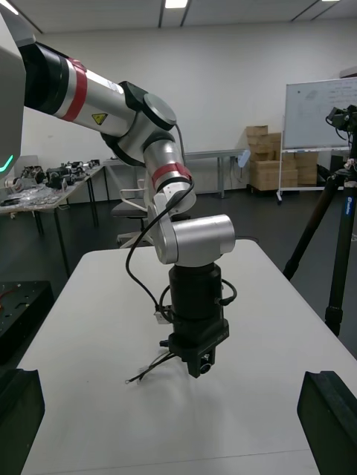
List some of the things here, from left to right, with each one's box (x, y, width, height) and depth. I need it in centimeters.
1. black metal box: [0, 281, 54, 83]; 189.7 cm
2. office chair: [111, 180, 42, 69]; 282.1 cm
3. cardboard box: [245, 125, 23, 12]; 469.8 cm
4. cardboard box: [250, 151, 24, 12]; 482.1 cm
5. cardboard box: [250, 169, 48, 22]; 473.2 cm
6. cardboard box: [250, 144, 24, 10]; 470.7 cm
7. cardboard box: [251, 159, 45, 13]; 468.2 cm
8. whiteboard: [283, 78, 74, 72]; 430.5 cm
9. black camera tripod: [283, 130, 74, 206]; 95.2 cm
10. cardboard box: [295, 152, 23, 16]; 480.4 cm
11. cardboard box: [298, 166, 20, 20]; 488.6 cm

